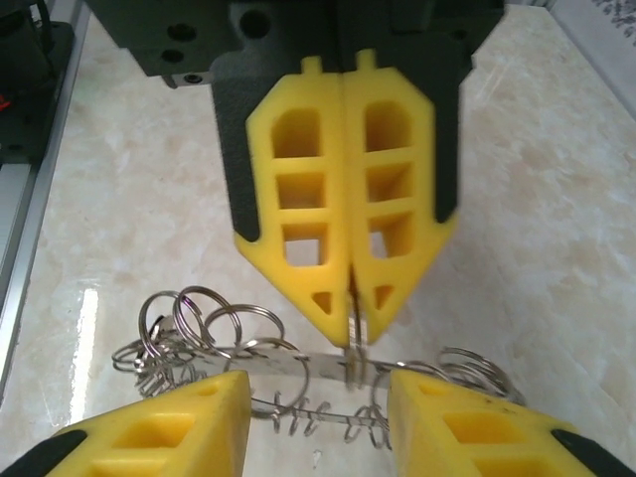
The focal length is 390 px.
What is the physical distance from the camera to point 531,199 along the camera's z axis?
0.421 m

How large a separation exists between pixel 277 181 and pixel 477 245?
13.11 inches

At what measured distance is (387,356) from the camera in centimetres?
30.3

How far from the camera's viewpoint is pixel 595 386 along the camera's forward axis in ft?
1.047

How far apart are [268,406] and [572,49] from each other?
69.9 centimetres

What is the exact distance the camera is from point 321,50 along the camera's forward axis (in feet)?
0.260

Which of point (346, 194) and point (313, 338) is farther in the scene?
point (313, 338)

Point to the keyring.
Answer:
(298,364)

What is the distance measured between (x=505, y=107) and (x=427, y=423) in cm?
52.9

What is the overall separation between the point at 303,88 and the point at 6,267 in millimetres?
316

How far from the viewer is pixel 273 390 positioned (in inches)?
10.87

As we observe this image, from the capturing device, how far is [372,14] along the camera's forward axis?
7.7 centimetres

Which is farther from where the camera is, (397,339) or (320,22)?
(397,339)

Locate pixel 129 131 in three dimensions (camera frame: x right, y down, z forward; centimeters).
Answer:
(-18.2, -10.7, 37.5)

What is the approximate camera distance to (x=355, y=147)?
0.271 feet

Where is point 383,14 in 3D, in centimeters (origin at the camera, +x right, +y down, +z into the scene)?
(1.3, -4.5, 7.7)

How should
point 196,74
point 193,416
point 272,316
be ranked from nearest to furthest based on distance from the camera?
1. point 193,416
2. point 196,74
3. point 272,316

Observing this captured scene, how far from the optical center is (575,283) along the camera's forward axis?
0.371 meters
